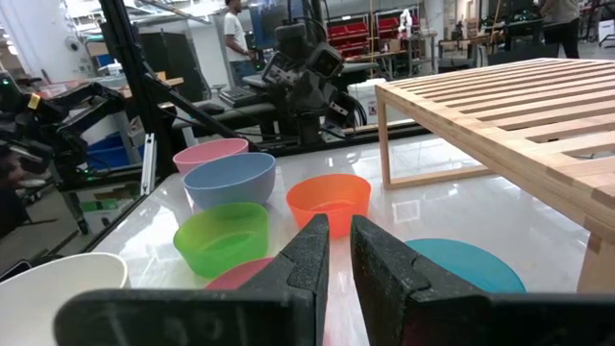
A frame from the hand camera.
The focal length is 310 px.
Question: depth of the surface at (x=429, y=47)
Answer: 4176 mm.

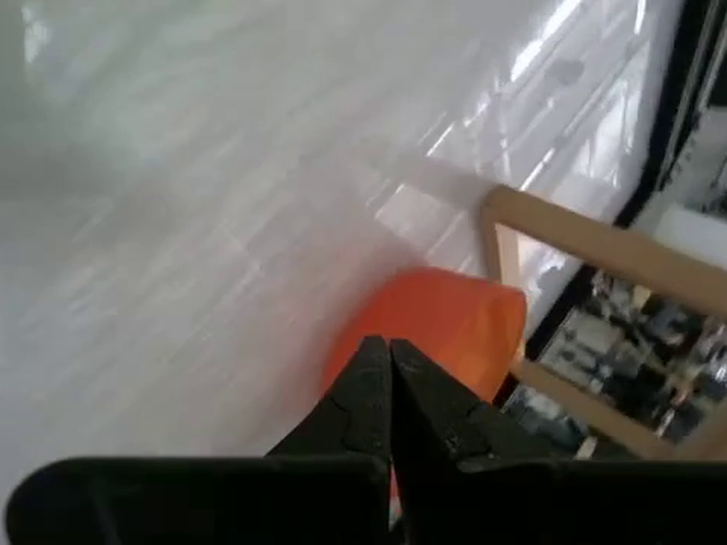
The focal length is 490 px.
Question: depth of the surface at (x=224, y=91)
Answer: 131 mm.

